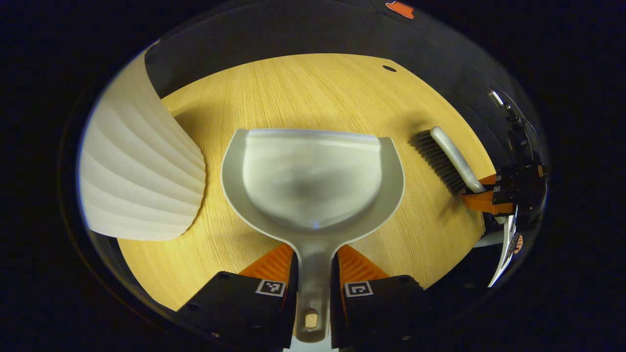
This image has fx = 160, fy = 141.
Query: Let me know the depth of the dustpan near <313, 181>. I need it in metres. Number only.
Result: 0.164
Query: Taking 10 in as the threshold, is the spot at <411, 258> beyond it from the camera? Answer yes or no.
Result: No.
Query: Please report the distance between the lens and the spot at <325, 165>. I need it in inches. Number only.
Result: 6.6
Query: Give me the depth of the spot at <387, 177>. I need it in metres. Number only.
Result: 0.156
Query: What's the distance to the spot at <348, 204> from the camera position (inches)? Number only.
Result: 6.3
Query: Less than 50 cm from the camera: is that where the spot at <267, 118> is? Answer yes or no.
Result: Yes.
